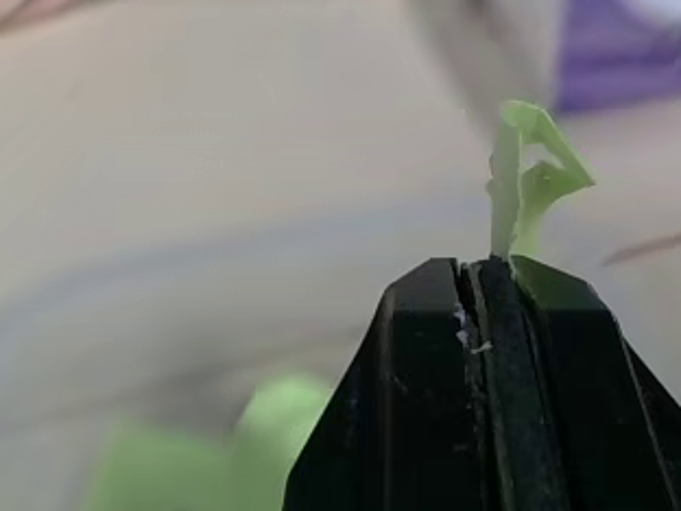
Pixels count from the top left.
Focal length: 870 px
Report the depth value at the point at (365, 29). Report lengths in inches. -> 14 in
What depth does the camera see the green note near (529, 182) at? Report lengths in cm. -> 10 cm
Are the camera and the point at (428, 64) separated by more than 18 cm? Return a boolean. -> True
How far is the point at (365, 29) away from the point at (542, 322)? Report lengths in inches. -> 12 in
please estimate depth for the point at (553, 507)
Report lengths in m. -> 0.06 m
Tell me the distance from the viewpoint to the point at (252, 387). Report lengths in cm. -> 23 cm
